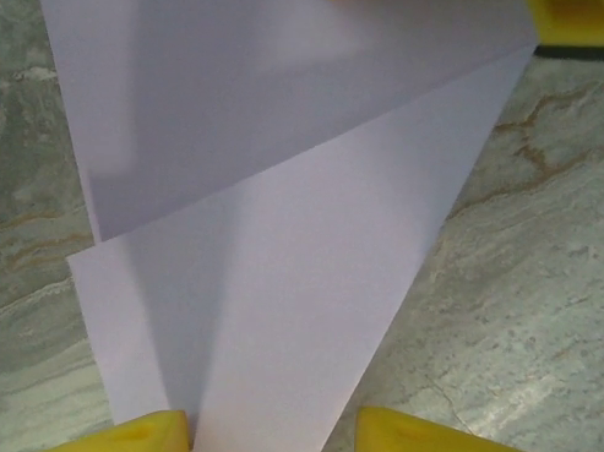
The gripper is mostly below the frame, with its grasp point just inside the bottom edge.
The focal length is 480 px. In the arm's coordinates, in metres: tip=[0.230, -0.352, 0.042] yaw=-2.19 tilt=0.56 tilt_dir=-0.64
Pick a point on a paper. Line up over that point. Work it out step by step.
Paper: pixel (240, 311)
Going straight down, the gripper lands at: (268, 411)
Gap right in the picture: about -0.007 m
Gap up in the picture: about 0.023 m
Picture right, in the arm's axes = (cos(yaw), sin(yaw)) = (cos(-2.19), sin(-2.19)) = (-0.580, -0.814)
Picture up, in the arm's axes = (-sin(yaw), cos(yaw)) = (0.814, -0.580)
Move = gap right * picture right + gap up * picture up = -0.007 * (-0.580, -0.814) + 0.023 * (0.814, -0.580) = (0.023, -0.008) m
New position = tip + move = (0.230, -0.352) + (0.023, -0.008) = (0.253, -0.360) m
Length of the move = sqrt(0.023^2 + (-0.008)^2) = 0.024 m
Lined up already (within 0.02 m)? 0.024 >= 0.02, so no
